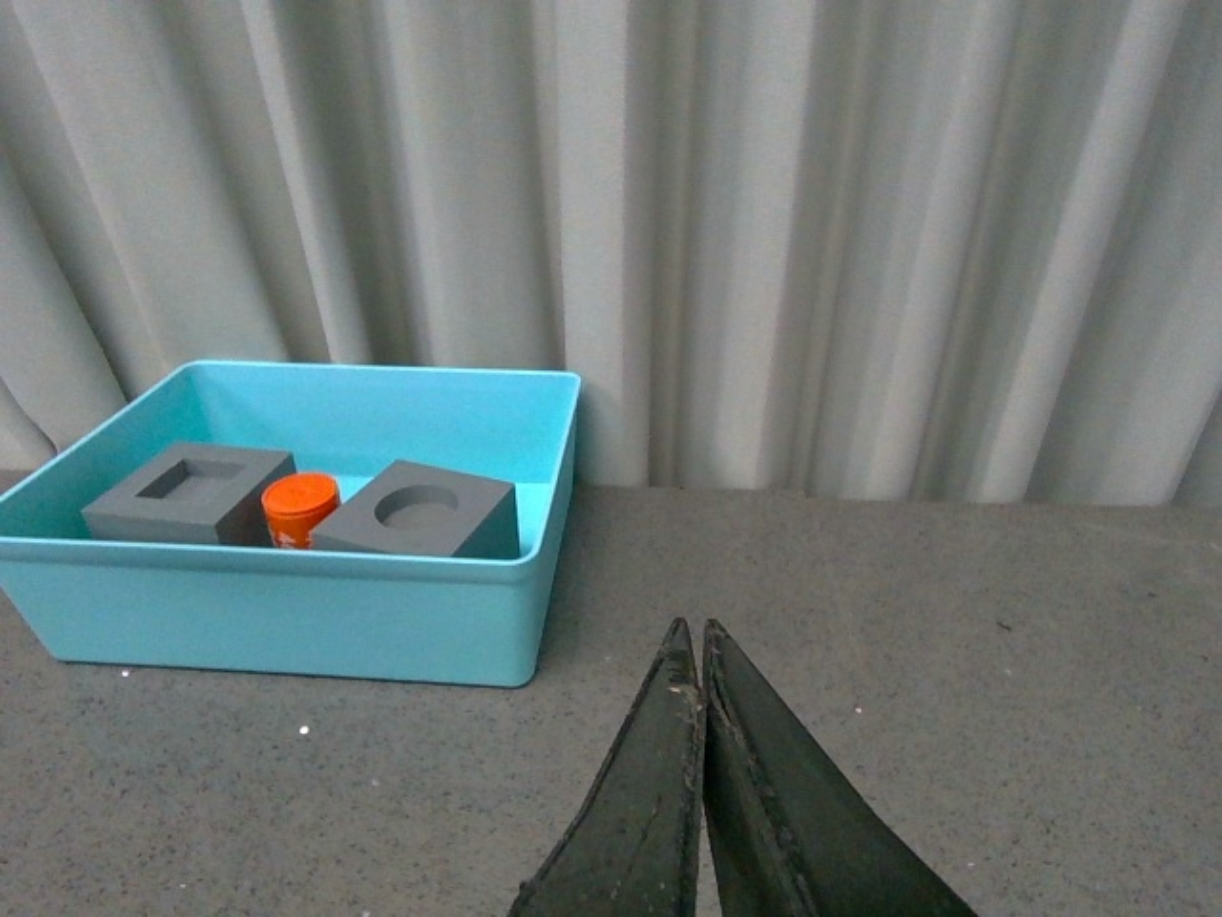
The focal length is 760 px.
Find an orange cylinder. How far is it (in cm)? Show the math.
Pixel: (298, 501)
Edges: (264, 510), (335, 510)
Span in the image = 335 − 264 = 71 px
Real span ≈ 4.1 cm
Distance = focal length × real span / span in the image = 760 × 4.1 / 71 = 43.9 cm
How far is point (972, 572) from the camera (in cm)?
53.9
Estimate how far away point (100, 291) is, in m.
0.597
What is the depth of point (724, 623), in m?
0.491
